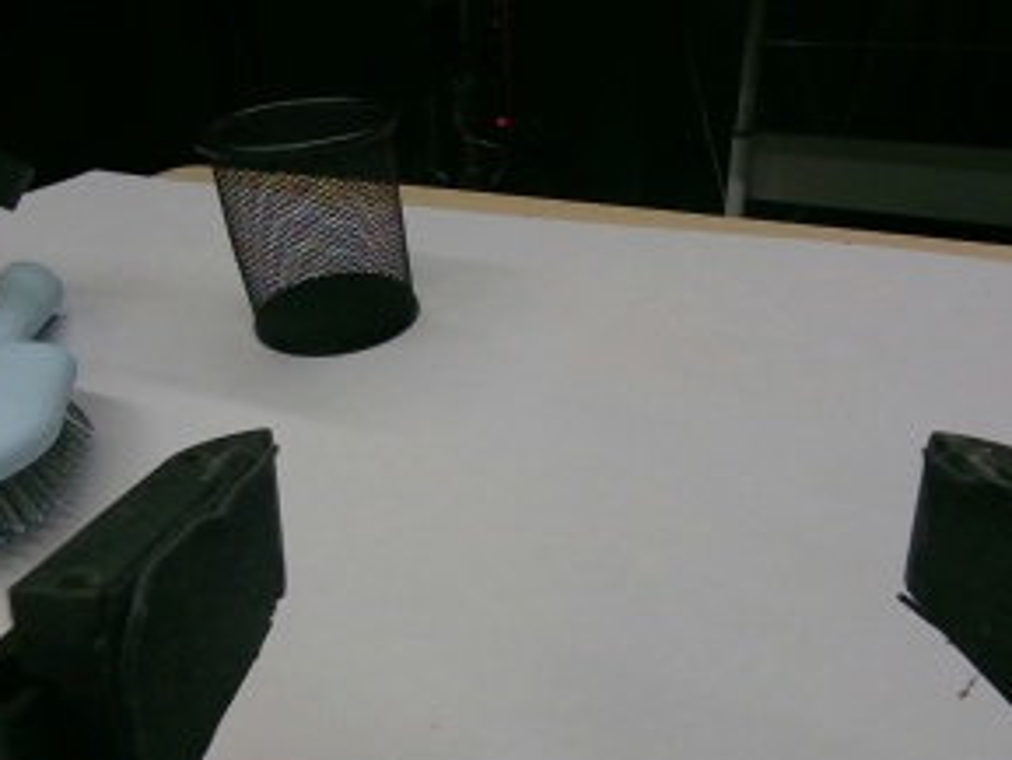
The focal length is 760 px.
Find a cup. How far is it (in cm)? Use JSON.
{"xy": [299, 152], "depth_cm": 30.5}
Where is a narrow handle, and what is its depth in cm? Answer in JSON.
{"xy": [26, 299], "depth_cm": 38.6}
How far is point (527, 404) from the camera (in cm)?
31.9
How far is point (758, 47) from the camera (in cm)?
150.7
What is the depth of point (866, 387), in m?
0.321
